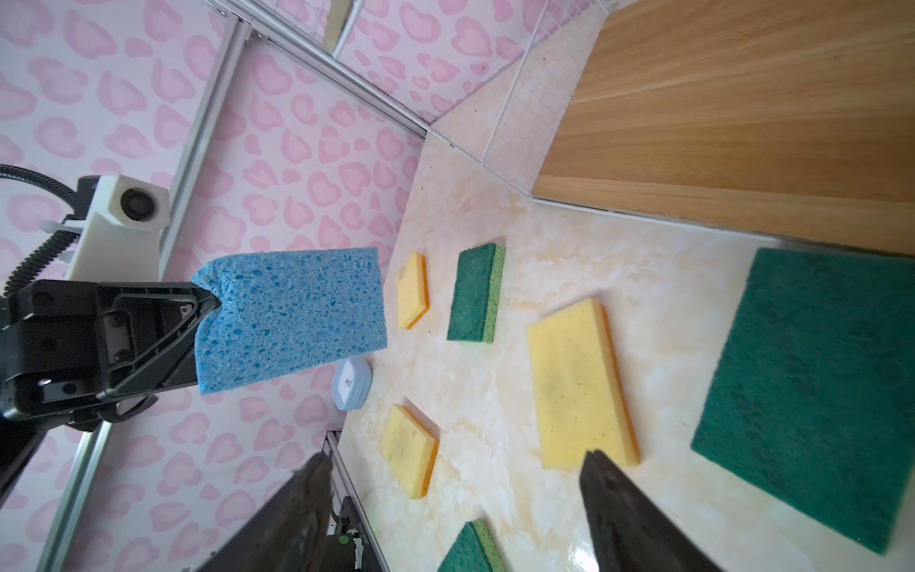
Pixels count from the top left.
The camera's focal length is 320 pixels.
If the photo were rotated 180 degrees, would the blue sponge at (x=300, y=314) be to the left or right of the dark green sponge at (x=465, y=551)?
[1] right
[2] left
[1]
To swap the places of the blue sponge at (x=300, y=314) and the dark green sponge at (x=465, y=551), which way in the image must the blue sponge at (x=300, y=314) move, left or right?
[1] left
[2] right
[2]
